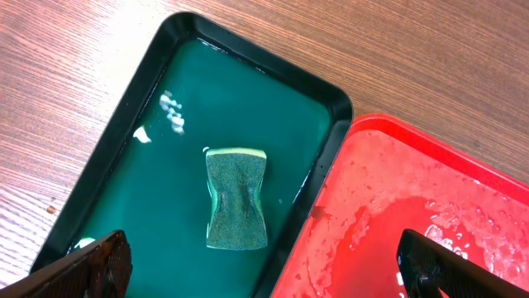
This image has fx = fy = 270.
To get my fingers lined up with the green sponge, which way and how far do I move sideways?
24mm left
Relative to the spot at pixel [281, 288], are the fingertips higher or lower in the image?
higher
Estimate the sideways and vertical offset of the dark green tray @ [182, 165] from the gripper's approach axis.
80mm left, 56mm down
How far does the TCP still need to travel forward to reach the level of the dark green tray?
155mm
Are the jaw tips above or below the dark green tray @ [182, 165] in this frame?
below
